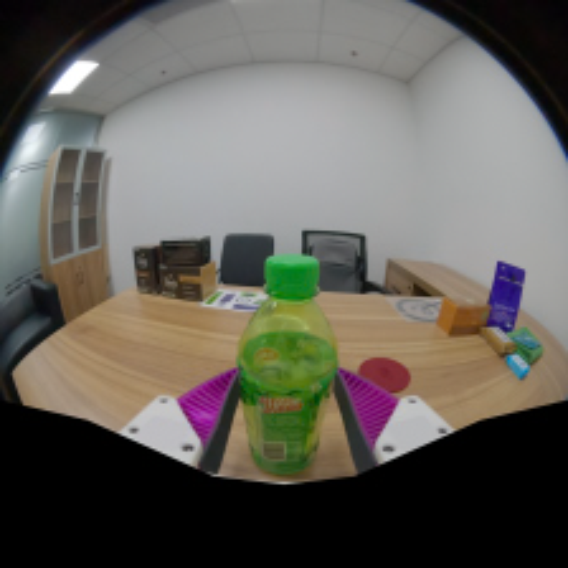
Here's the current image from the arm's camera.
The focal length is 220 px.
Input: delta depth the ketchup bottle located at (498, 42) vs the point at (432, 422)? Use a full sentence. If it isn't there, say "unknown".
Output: unknown
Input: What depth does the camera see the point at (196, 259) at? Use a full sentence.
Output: The point at (196, 259) appears at a camera distance of 53.4 centimetres.
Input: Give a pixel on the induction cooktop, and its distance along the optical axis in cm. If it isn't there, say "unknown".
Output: unknown
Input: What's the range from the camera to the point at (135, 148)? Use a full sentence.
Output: The distance from the camera to the point at (135, 148) comes out to 147.1 centimetres.
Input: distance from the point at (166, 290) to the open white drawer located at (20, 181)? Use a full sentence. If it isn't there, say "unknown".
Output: unknown
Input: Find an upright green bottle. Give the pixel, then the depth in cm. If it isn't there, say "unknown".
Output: (287, 368), 10.5 centimetres
